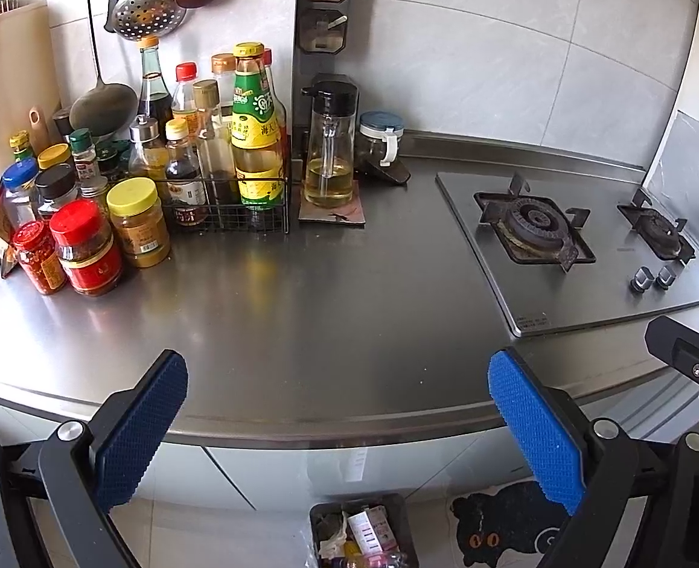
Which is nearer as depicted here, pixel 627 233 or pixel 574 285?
pixel 574 285

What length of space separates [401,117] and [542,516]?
1287 millimetres

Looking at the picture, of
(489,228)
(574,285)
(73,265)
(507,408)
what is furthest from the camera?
(489,228)

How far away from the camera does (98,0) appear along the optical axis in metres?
0.34

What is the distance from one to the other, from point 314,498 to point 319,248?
22.01 inches

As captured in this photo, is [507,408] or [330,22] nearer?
[507,408]

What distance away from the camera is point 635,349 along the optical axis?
1.454ft

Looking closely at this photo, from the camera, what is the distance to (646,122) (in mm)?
752

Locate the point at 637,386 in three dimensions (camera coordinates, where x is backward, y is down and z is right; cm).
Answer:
(-42.3, 16.7, 43.3)

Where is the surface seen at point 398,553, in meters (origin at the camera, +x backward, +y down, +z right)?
(-0.649, 0.590, 0.108)

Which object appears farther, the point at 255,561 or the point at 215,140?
the point at 255,561

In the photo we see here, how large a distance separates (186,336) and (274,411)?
0.14 m

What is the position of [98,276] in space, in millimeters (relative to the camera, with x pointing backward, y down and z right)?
(-399, -2, -321)

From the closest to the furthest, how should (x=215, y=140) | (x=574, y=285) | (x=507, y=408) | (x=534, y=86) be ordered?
1. (x=507, y=408)
2. (x=215, y=140)
3. (x=574, y=285)
4. (x=534, y=86)

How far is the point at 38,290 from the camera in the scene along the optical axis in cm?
40.9

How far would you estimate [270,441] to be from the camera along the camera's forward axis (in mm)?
342

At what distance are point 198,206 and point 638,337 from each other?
715 mm

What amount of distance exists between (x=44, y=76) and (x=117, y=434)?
697 mm

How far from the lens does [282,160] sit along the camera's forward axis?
0.50 metres

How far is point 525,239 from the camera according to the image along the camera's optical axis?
0.58 meters

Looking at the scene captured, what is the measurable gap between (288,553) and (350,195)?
98.0 cm

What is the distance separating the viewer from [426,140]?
75.2 centimetres

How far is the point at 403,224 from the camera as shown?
23.49 inches
